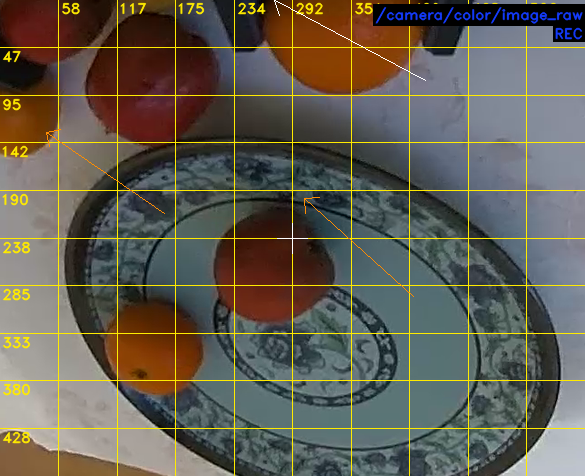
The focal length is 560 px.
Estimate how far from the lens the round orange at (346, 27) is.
100 mm

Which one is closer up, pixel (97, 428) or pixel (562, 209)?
pixel (562, 209)

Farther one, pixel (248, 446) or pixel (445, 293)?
pixel (248, 446)

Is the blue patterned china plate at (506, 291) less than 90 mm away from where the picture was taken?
no

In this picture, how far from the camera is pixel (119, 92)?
129 mm

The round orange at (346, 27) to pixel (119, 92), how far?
60 mm

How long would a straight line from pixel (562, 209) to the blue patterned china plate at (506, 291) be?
28 mm

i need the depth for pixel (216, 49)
144 mm

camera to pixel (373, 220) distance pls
152 mm

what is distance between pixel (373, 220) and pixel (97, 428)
245 mm

